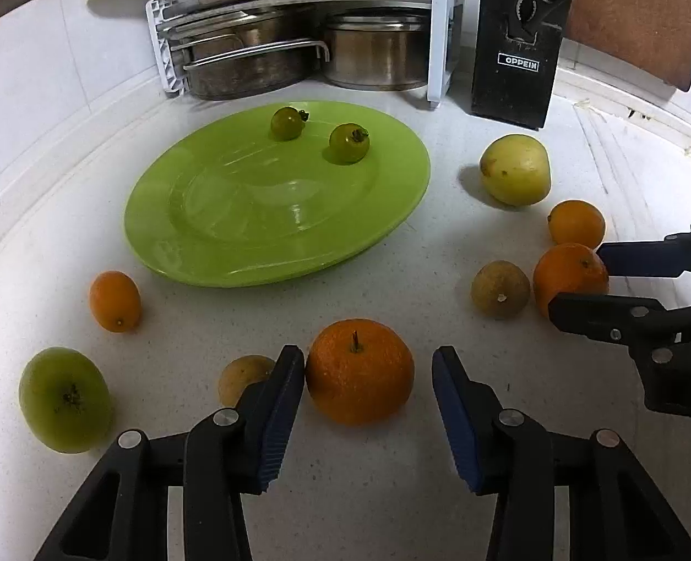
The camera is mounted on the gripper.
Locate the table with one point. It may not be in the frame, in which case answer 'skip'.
(372, 527)
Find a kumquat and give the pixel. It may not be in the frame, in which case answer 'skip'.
(114, 300)
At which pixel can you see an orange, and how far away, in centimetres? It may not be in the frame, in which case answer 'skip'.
(359, 370), 11 cm
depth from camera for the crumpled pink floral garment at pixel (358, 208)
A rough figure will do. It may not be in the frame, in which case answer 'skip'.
skip
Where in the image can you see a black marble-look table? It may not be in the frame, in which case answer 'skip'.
skip
